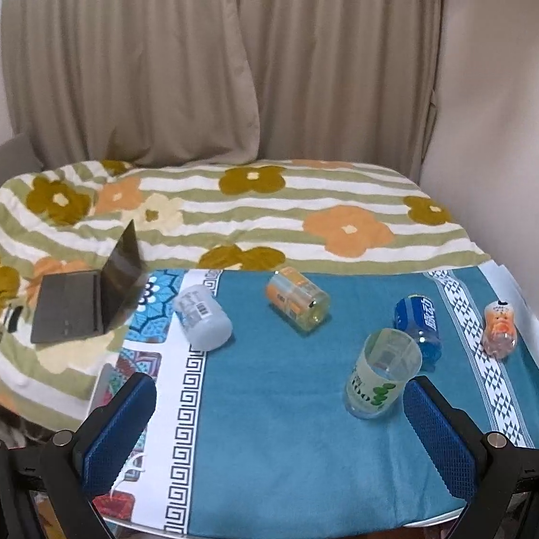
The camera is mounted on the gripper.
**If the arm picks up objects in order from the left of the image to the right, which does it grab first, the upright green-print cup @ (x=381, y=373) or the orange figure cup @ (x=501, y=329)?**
the upright green-print cup

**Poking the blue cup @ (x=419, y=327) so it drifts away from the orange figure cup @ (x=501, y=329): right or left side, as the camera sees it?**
right

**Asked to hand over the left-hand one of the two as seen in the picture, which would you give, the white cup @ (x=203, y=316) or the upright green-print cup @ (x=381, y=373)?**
the white cup

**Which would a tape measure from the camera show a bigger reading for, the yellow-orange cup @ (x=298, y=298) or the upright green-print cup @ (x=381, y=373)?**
the yellow-orange cup

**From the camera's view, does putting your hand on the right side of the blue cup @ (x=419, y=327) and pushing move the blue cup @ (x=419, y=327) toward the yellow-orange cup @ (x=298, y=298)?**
yes

